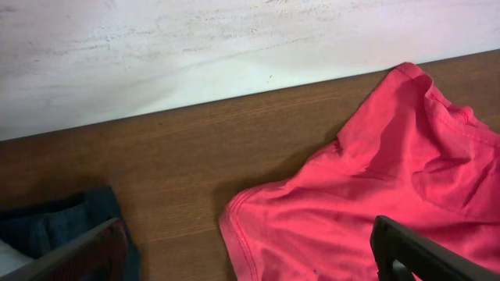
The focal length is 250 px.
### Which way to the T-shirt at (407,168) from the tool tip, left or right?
From what I can see, right.

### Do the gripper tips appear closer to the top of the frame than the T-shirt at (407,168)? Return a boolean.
False.

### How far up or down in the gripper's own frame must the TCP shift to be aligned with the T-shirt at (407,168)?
Shift 8.0 cm down.

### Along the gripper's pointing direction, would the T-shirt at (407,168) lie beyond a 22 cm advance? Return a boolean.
false

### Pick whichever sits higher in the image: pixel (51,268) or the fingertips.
In the image, the fingertips appear higher than pixel (51,268).

